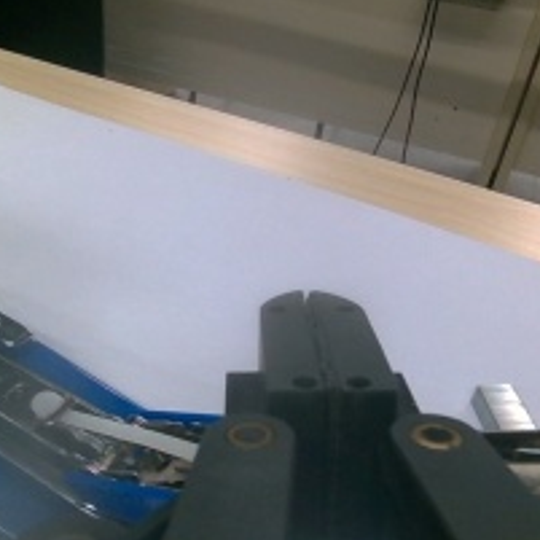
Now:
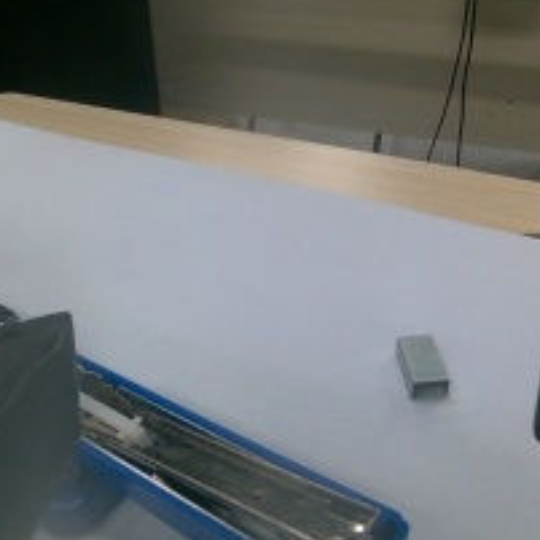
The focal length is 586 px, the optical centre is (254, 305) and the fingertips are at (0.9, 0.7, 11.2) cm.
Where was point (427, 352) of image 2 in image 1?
[513, 405]
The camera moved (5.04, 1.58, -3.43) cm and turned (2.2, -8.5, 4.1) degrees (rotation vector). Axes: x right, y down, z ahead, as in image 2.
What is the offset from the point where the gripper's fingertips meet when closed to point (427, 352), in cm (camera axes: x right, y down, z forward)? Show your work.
Same point in image 1: (513, 405)
Lens distortion: small
With the camera's turn undone = (513, 405) rotated by (-2.2, 8.5, -4.1) degrees = (636, 414)
Parallax in x = 636 − 427 = 209 px
Pixels from centre = 636 − 254 = 382 px
Depth = (focal length × move right − pixels from centre × move ahead) ÷ parallax = (586 × 5.04 − 382 × (-3.43)) ÷ 209 = (2953.44 − (-1310.26)) ÷ 209 = 4263.7 ÷ 209 = 20.4 cm
Right of the camera = (x − centre x) × depth ÷ focal length = (427 − 254) × 20.4 ÷ 586 = 6.0 cm
Down from the camera = (y − centre y) × depth ÷ focal length = (352 − 305) × 20.4 ÷ 586 = 1.6 cm
Offset = (right, down, depth) − fingertips = (6.0, 1.6, 20.4) − (0.9, 0.7, 11.2) = (5.1, 0.9, 9.2) cm
Between the fingers? no
